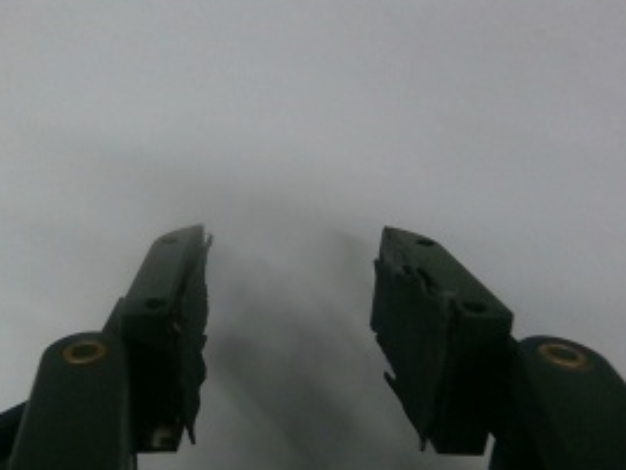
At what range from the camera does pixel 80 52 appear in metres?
0.149

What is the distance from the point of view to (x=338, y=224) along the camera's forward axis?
13.6 cm

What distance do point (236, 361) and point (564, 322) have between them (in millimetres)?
80

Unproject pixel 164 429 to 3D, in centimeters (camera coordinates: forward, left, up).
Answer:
(7.4, 2.3, -3.0)

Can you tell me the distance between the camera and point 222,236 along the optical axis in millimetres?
129

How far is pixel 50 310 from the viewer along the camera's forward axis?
116 mm

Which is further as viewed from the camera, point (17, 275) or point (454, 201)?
point (454, 201)

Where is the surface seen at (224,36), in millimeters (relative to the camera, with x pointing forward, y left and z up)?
(158, 28, 63)

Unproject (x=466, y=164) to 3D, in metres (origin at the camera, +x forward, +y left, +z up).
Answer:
(0.145, -0.041, 0.019)

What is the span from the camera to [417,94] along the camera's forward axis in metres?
0.155

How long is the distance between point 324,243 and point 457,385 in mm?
61

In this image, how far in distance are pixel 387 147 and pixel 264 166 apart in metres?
0.035

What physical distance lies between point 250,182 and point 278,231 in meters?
0.016

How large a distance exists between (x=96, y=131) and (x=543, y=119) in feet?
0.418

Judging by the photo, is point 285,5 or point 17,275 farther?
point 285,5

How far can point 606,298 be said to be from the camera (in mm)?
133

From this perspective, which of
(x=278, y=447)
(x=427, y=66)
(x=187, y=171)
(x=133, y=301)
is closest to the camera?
(x=133, y=301)

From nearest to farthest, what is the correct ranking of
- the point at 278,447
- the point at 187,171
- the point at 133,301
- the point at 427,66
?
1. the point at 133,301
2. the point at 278,447
3. the point at 187,171
4. the point at 427,66

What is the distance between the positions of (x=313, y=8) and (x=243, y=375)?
120 mm

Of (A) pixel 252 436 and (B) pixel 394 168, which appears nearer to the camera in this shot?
(A) pixel 252 436

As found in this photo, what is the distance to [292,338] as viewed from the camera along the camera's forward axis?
0.401ft

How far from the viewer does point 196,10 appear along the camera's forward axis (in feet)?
0.535

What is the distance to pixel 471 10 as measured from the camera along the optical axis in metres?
0.176
